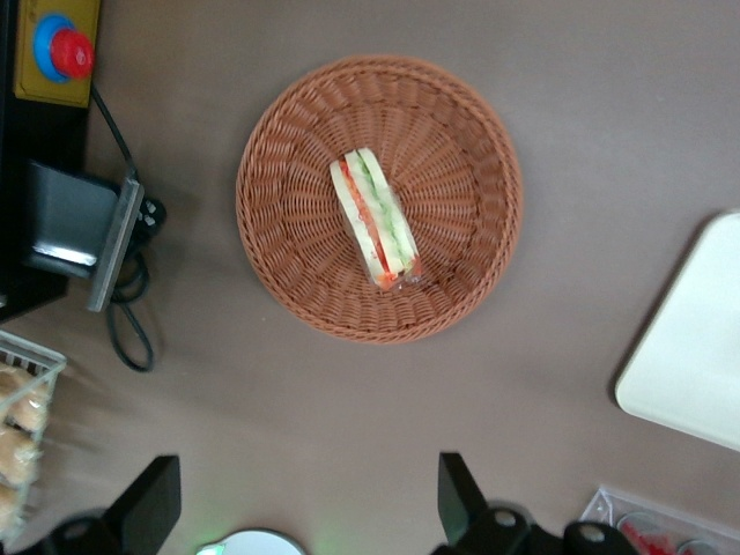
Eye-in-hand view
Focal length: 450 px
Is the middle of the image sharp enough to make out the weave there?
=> Yes, it's fairly clear
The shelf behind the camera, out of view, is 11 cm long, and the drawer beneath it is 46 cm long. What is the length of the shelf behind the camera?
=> 11 cm
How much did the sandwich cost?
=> Can't tell from the photo
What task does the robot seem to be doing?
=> Probably picking or placing a wrapped sandwich
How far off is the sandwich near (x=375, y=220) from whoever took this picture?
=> ~440 mm
